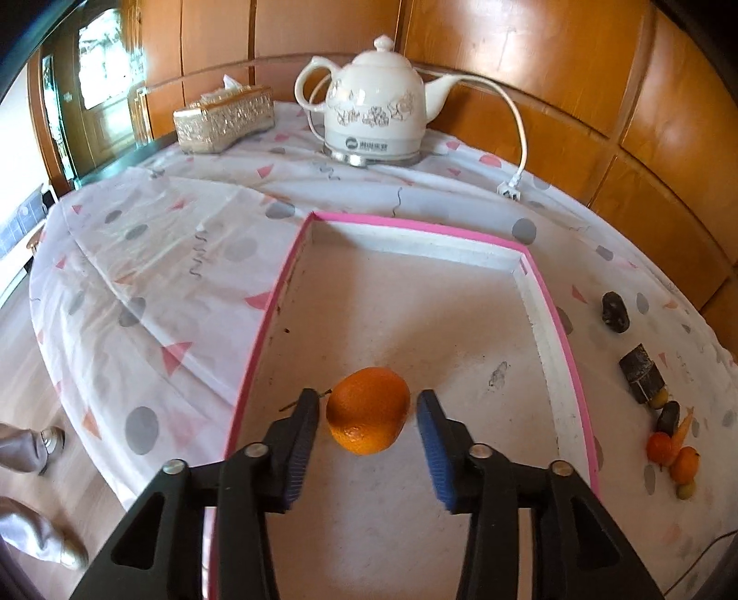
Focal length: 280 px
<question>What's farther from the viewpoint: the surface at [266, 388] or the surface at [516, 376]? Return JSON.</question>
<answer>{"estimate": "surface at [516, 376]"}</answer>
<question>Taking depth into account, what's the distance between the surface at [515, 343] and the surface at [431, 111] in cm? Return JSON.</question>
<answer>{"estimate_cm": 32.4}</answer>
<question>how about the surface at [191, 431], is it farther than 30 cm from the camera
Return JSON.</question>
<answer>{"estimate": false}</answer>
<question>From the camera's point of view, which is nearer: the surface at [163, 254] or the surface at [431, 111]? Return JSON.</question>
<answer>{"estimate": "surface at [163, 254]"}</answer>
